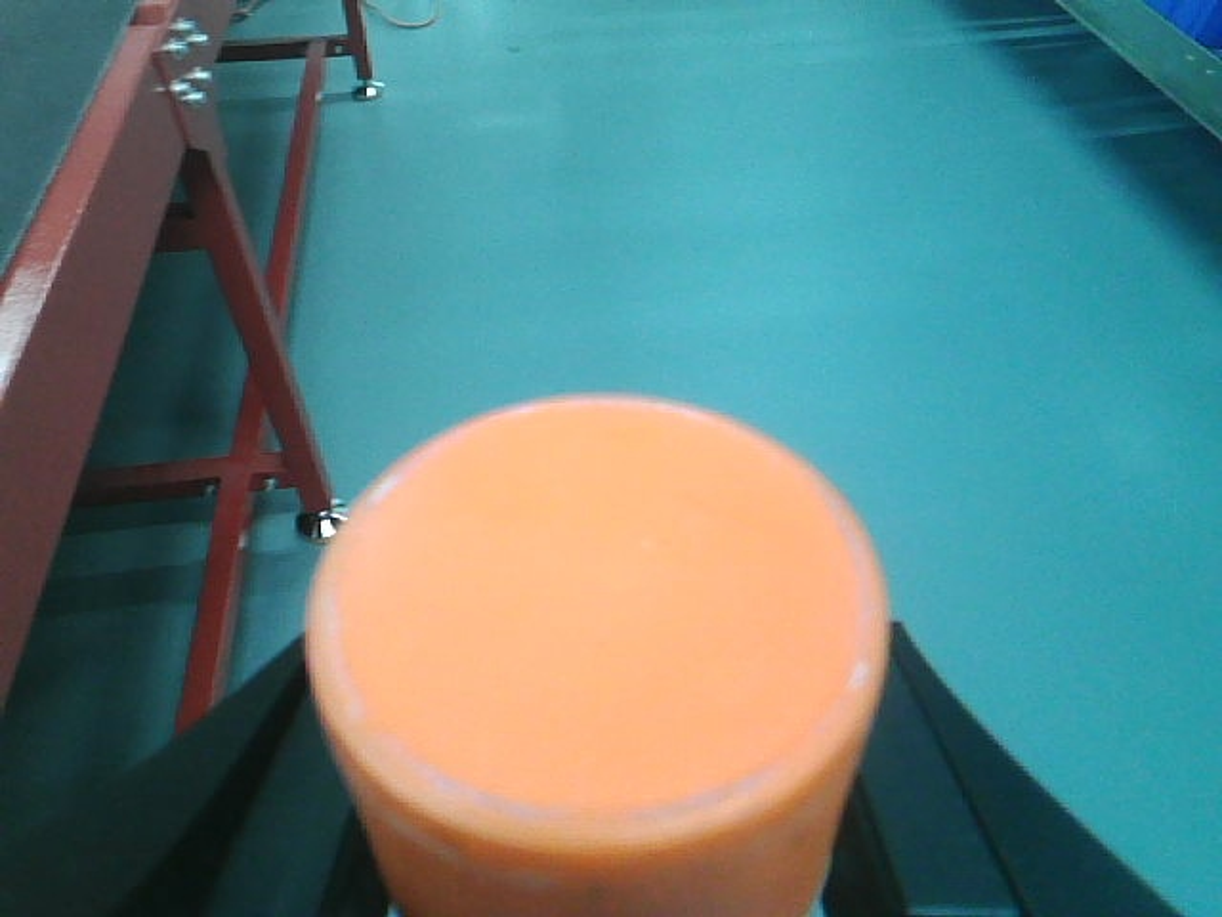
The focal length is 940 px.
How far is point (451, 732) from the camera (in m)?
0.080
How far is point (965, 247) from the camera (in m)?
1.814
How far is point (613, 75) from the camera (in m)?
2.241
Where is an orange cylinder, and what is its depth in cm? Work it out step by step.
Pixel: (596, 612)
Edges: (306, 656), (886, 656)
Span in the image = 886 − 306 = 580 px
Physical span ≈ 5.3 cm
Distance from the camera = focal length × physical span / span in the image = 940 × 5.3 / 580 = 8.6 cm
